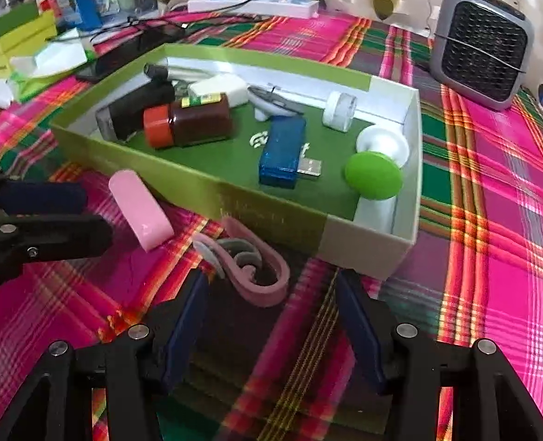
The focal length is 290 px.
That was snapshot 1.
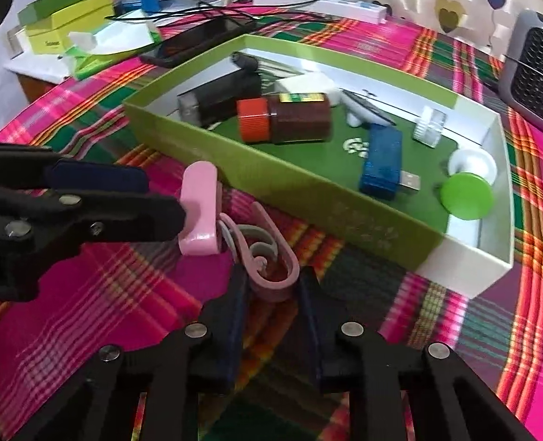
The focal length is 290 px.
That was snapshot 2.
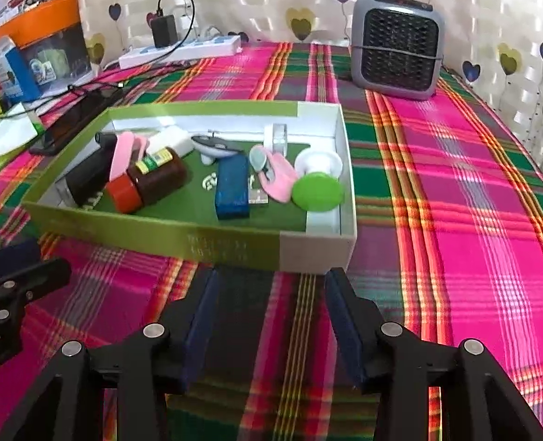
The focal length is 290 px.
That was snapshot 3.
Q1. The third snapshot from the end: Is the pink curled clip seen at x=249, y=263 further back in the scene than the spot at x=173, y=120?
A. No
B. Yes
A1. A.

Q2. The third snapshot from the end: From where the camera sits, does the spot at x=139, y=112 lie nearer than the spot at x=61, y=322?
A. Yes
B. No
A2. B.

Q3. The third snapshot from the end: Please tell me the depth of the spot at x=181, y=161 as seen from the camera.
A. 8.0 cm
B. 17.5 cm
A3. B.

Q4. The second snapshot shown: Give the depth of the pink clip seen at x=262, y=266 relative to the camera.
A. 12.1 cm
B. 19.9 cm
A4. A.

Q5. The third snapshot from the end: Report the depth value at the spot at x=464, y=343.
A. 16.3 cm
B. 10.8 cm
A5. B.

